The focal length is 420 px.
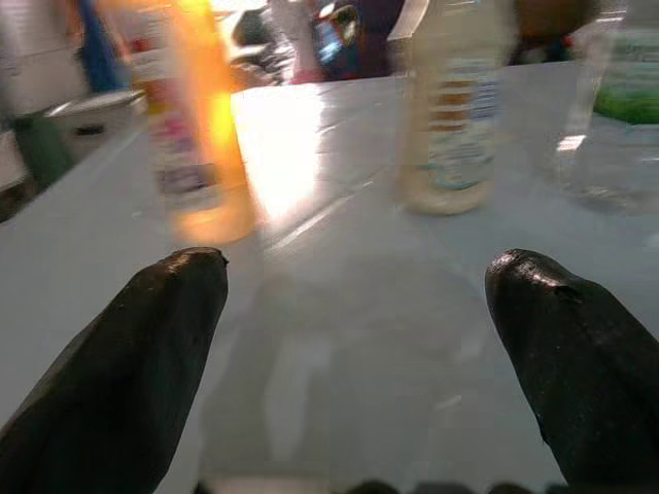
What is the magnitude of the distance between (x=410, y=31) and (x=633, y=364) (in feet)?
0.622

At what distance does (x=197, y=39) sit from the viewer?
0.191m

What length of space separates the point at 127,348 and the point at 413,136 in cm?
19.5

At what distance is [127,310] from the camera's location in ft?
0.227

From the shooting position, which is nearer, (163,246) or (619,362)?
(619,362)

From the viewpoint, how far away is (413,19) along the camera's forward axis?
0.203 meters

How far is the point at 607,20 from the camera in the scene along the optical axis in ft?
0.727

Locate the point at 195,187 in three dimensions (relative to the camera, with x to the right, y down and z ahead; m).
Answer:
(-0.072, -0.032, 0.222)

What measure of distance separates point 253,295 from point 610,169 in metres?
0.209

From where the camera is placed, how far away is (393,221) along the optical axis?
0.835 ft

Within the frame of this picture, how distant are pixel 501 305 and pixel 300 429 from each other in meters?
0.079

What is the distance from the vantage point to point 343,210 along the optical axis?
274 mm

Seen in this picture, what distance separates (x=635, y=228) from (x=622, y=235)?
0.036 ft

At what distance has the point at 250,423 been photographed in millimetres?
140

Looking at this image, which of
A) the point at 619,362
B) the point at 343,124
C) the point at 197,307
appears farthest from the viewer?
the point at 343,124

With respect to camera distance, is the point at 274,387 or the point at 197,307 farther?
the point at 274,387

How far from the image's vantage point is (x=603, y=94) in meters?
0.228

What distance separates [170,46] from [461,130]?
5.71 inches

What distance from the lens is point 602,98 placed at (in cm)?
22.9

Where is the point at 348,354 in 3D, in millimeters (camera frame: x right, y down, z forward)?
(6, 42, 163)

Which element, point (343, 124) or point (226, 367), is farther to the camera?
point (343, 124)

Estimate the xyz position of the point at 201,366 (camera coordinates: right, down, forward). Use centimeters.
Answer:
(-2.7, 2.5, 8.7)

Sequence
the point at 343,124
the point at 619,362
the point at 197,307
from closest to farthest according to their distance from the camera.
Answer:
the point at 619,362
the point at 197,307
the point at 343,124
